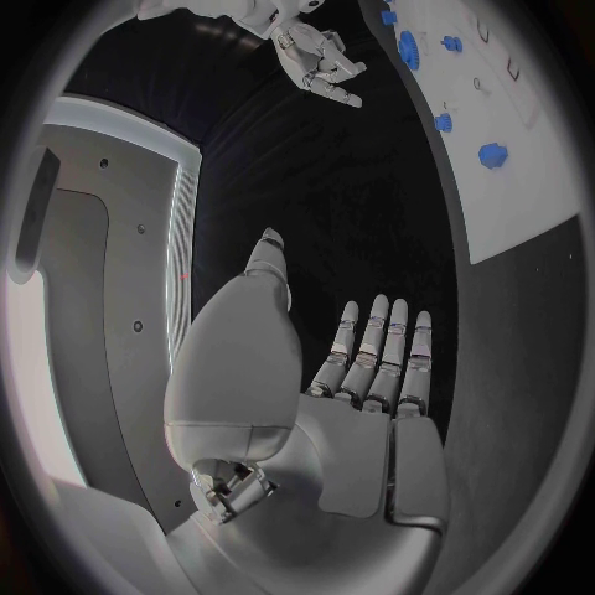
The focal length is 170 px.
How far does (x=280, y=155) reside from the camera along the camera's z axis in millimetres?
781

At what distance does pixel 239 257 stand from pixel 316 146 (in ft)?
2.037

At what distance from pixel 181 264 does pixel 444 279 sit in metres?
1.705

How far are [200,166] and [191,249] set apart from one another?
2.427ft

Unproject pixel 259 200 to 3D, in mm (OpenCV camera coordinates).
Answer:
(-222, -431, 850)

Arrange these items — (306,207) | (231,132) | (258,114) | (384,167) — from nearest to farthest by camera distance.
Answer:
(384,167) < (306,207) < (258,114) < (231,132)

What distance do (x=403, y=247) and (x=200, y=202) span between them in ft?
5.190

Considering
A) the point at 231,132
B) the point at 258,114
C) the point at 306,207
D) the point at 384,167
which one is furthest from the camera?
the point at 231,132

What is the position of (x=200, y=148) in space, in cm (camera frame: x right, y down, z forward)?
(-106.5, -128.1, 133.3)

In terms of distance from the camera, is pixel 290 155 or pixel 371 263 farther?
pixel 290 155

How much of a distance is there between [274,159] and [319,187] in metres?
0.355

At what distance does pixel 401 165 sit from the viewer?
18.77 inches

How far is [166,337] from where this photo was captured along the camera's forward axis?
1102 millimetres

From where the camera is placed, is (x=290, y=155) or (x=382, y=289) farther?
(x=290, y=155)

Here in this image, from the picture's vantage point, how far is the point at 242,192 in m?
0.939

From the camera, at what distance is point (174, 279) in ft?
3.881

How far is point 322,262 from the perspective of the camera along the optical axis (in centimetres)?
64.4

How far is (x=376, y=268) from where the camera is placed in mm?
535

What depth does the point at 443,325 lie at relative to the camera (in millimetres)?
410

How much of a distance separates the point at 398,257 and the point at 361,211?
0.191m

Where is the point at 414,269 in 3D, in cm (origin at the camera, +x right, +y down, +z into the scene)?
(36.8, -7.4, 46.6)

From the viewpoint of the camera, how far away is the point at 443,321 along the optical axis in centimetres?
41.1

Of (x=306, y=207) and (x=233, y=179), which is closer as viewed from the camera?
(x=306, y=207)
